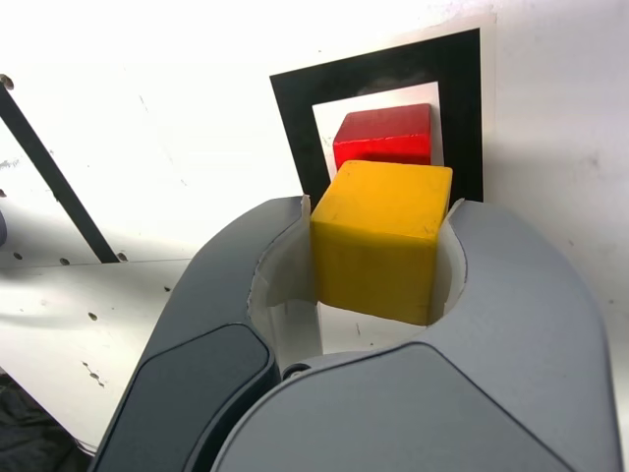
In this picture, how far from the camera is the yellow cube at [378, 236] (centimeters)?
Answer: 11.2
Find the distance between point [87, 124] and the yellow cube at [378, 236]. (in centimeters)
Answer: 21.2
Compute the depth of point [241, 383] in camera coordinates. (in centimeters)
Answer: 6.6
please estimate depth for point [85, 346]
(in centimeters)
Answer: 40.2
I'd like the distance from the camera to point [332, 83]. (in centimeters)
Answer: 18.6
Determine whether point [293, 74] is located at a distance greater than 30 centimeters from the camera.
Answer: no
